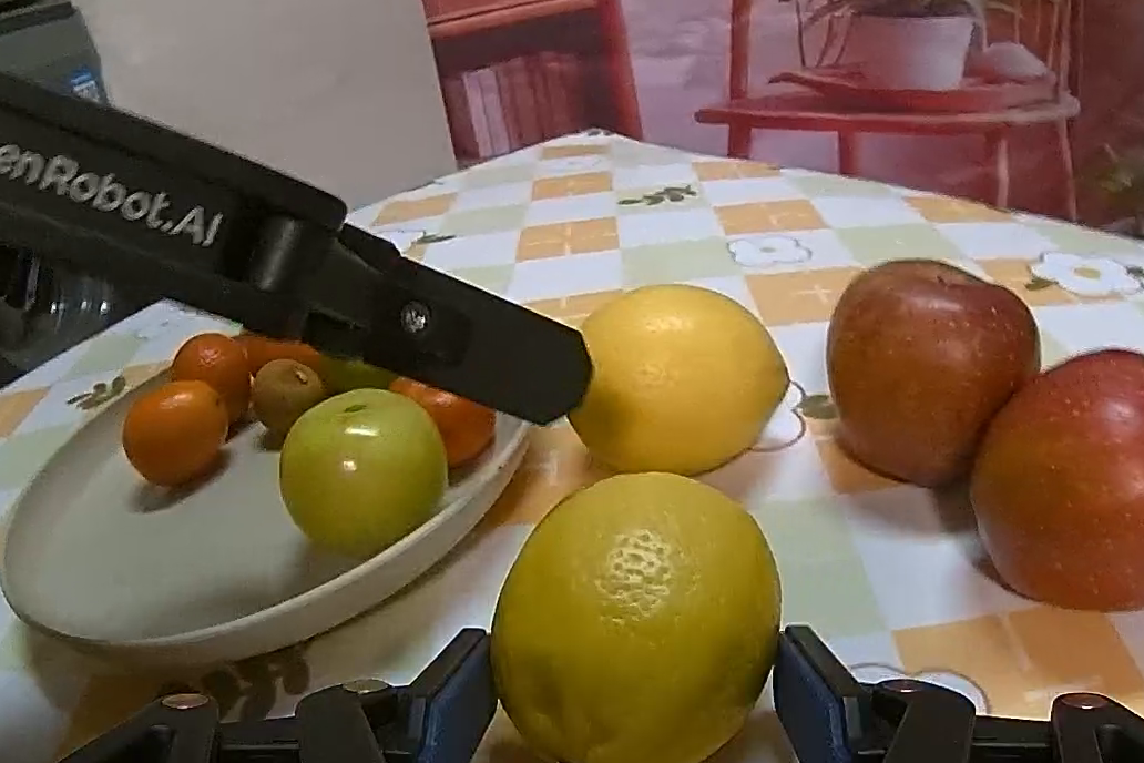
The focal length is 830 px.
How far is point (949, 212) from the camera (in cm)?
42.4
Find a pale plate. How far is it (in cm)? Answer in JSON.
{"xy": [203, 573], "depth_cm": 22.9}
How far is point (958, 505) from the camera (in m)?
0.220
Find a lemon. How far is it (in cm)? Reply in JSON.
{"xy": [633, 633], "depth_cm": 11.7}
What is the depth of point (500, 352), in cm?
13.7
